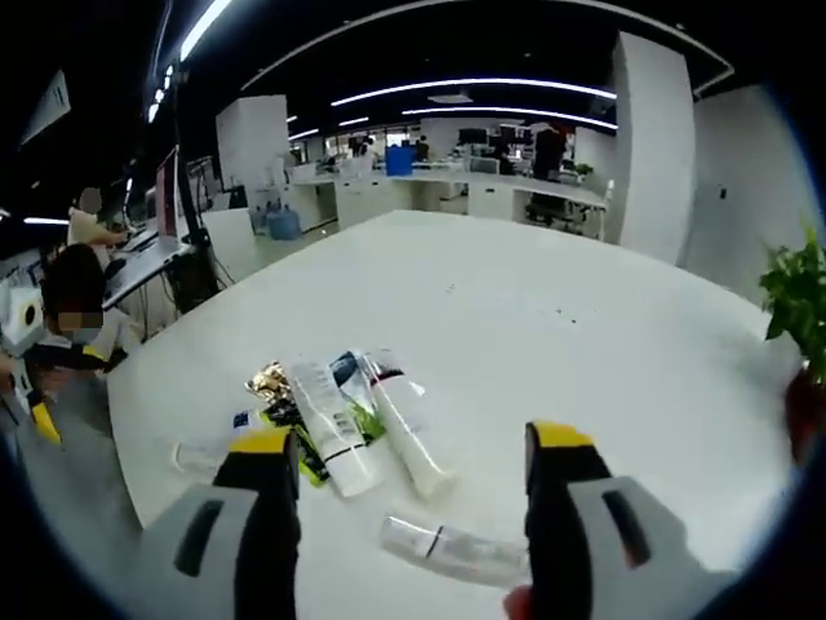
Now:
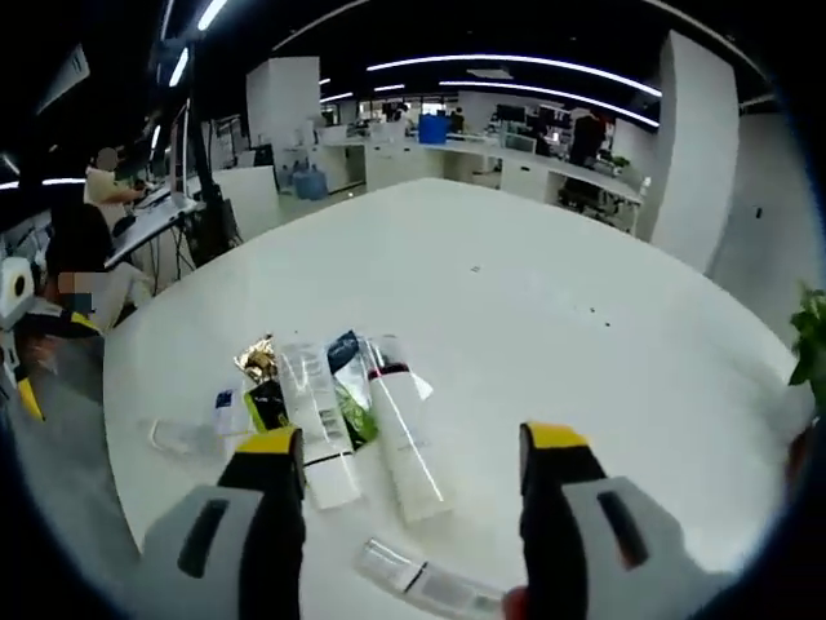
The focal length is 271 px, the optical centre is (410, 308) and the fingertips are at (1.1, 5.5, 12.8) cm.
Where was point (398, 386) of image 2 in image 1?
[396, 388]
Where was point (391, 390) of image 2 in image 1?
[389, 393]
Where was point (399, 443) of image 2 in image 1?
[403, 430]
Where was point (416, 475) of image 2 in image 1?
[418, 455]
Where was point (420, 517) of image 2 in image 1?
[431, 489]
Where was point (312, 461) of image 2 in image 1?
[330, 456]
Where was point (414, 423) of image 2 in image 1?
[412, 413]
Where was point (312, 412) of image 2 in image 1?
[326, 417]
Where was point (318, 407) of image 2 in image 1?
[330, 412]
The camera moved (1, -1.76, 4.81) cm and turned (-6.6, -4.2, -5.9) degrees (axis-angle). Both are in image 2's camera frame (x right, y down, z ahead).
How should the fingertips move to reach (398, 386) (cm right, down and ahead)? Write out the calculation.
Same point in image 1: (396, 388)
Lens distortion: small
Without the rotation = (396, 388) rotated by (6.6, 4.2, 5.9) degrees = (410, 354)
Disparity in y = 354 − 386 = -32 px
Pixels from centre = 354 − 308 = 46 px
Depth = (focal length × move down − pixels from centre × move ahead) ÷ disparity = (271 × (-1.76) − 46 × 4.81) ÷ (-32) = (-476.96 − 221.26) ÷ (-32) = -698.22 ÷ (-32) = 21.8 cm
Right of the camera ≈ -1.0 cm
Down from the camera ≈ 6.5 cm
From the fingertips = (right, down, depth) − fingertips = (-1.0, 6.5, 21.8) − (1.1, 5.5, 12.8) = (-2.1, 1.0, 9.0) cm
Between the fingers? no
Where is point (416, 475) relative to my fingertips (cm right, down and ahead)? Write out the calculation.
Same point in image 1: (418, 455)
Lens distortion: too large to triangulate
Depth ≈ 15.2 cm
Right of the camera ≈ 0.4 cm
Down from the camera ≈ 10.9 cm
From the fingertips = (right, down, depth) − fingertips = (0.4, 10.9, 15.2) − (1.1, 5.5, 12.8) = (-0.7, 5.4, 2.4) cm
Between the fingers? no
